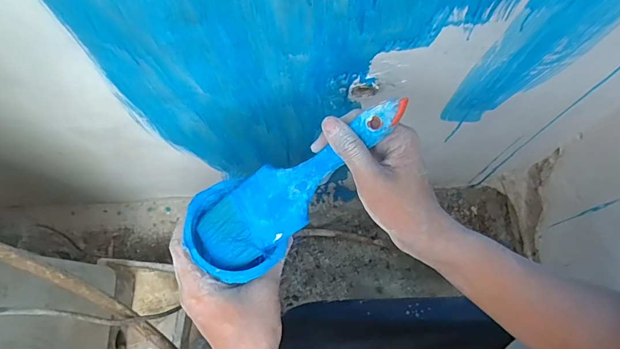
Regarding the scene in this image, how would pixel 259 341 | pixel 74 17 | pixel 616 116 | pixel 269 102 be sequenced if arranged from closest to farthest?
pixel 259 341
pixel 74 17
pixel 269 102
pixel 616 116

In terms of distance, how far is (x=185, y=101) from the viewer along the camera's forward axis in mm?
504

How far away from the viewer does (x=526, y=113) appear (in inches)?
23.44

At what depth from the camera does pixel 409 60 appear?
43.6cm

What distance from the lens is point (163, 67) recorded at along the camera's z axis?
43.0 cm

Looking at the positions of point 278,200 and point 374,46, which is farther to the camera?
point 374,46

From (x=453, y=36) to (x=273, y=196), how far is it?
0.249m

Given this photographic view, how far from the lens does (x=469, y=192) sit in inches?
37.64

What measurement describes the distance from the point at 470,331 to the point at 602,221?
38.9 cm

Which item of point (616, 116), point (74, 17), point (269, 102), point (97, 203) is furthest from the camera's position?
point (97, 203)

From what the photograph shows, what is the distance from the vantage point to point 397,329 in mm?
383

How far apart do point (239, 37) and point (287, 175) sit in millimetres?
160

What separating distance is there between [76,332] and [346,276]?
54.6 centimetres

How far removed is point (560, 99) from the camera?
1.786ft

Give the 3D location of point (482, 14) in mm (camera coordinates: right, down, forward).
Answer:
(164, -152, 372)

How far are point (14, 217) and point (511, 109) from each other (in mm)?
1096

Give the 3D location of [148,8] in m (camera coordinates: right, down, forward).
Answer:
(-0.143, -0.147, 0.346)

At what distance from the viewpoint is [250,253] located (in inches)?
13.33

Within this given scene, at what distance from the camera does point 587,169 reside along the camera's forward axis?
661 millimetres

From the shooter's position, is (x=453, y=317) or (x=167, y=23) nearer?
(x=167, y=23)

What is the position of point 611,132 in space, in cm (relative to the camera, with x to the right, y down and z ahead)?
(46.2, -6.5, 59.9)

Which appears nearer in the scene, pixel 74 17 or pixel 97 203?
pixel 74 17

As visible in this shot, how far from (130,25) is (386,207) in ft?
0.944
